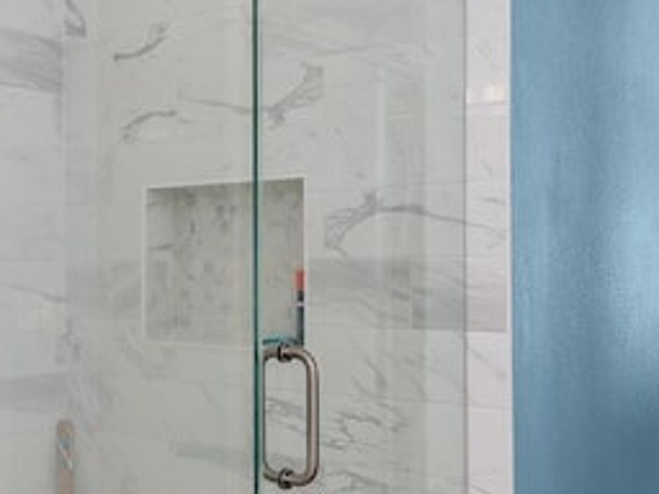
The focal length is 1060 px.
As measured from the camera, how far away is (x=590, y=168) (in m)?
2.54

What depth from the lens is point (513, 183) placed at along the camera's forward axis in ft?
7.10

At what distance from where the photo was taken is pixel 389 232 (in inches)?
80.2

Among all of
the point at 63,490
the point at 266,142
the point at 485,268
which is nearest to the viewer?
the point at 63,490

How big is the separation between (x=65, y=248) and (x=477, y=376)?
3.37 feet

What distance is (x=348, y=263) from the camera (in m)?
1.91

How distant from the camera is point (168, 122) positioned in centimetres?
152

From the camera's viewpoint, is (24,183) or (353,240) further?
(353,240)

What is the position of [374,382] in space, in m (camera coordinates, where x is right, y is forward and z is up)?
(0.08, 1.98, -0.25)

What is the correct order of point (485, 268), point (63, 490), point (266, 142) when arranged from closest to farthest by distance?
point (63, 490) → point (266, 142) → point (485, 268)

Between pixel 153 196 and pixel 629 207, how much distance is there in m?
1.64

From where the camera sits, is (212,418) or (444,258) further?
(444,258)

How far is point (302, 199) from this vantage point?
69.9 inches

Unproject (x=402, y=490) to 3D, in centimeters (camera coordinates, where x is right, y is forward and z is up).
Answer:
(14, 205, -47)

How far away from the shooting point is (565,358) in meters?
2.39

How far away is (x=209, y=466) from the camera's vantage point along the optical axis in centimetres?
157

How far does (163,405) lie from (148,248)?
0.23 metres

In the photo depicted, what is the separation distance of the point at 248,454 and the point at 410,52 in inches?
34.2

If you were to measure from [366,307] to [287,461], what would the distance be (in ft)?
1.18

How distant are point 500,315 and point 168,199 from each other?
0.87 m

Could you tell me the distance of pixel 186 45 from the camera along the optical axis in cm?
155

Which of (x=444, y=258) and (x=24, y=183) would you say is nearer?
(x=24, y=183)

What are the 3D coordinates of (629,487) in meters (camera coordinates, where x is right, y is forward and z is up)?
(0.78, 2.77, -0.63)
